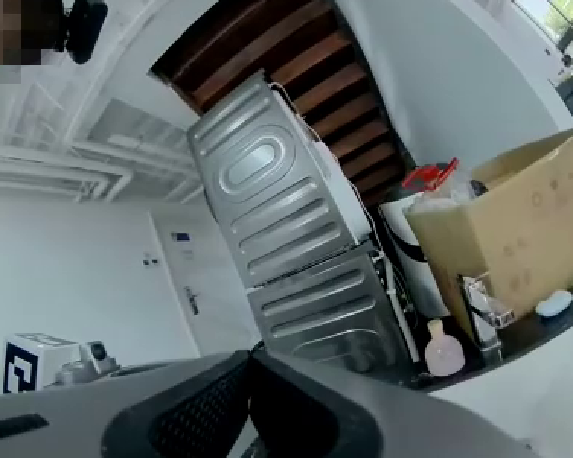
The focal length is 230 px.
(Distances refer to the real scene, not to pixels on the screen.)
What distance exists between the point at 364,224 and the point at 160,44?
1.477 metres

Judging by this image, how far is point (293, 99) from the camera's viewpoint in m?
1.692

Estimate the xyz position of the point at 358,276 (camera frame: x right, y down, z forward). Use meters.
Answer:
(0.242, 0.155, 0.751)

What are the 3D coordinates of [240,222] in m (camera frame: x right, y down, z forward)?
(-0.185, -0.025, 0.901)

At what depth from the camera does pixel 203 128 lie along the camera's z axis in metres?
0.969

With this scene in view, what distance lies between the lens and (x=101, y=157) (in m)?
1.527

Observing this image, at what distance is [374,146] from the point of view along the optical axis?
2.084 m

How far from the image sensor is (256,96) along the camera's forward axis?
87.7 centimetres

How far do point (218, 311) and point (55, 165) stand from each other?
7.274 ft

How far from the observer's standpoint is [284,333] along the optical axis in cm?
83.9

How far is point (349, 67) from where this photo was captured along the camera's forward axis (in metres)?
1.541

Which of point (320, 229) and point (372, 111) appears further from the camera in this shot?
point (372, 111)

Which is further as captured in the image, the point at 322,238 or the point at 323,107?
the point at 323,107

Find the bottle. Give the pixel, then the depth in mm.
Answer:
(442,355), 381 mm

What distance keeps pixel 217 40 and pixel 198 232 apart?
2.223 metres

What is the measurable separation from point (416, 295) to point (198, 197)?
2.920 metres

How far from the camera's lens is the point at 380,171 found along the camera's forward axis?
7.399 feet

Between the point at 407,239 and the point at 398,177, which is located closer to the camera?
the point at 407,239
